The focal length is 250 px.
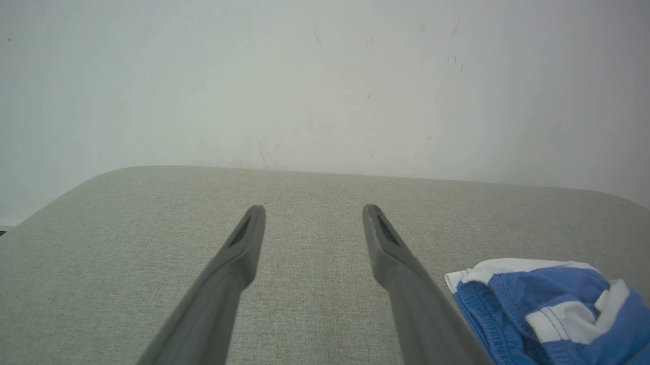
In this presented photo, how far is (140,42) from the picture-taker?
0.477 meters

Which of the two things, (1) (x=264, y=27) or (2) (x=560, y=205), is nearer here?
(2) (x=560, y=205)

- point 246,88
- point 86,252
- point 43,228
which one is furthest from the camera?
point 246,88

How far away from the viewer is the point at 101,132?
1.866 ft

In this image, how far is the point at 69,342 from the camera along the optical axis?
0.598 ft

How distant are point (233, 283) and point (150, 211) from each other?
0.325m

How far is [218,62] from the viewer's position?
49.9 centimetres

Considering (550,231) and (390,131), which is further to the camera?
(390,131)

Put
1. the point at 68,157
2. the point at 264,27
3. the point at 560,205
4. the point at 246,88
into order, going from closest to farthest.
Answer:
the point at 560,205
the point at 264,27
the point at 246,88
the point at 68,157

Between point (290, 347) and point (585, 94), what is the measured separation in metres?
0.780

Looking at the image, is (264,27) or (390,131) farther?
(390,131)

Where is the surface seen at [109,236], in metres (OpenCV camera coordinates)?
(-0.248, 0.071, 0.282)

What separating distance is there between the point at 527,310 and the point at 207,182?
0.410 m

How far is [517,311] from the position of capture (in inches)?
7.18

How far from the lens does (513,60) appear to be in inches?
19.75

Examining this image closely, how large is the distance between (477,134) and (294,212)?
49.9 cm

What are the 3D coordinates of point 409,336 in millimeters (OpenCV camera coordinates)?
(21, 40, 61)

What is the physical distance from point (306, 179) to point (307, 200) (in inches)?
2.64

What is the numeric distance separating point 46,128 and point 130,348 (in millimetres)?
680

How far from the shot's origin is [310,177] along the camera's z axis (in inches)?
16.37

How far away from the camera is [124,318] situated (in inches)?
7.88

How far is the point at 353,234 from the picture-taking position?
285 millimetres

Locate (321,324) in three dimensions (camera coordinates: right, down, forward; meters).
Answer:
(-0.002, 0.119, 0.198)
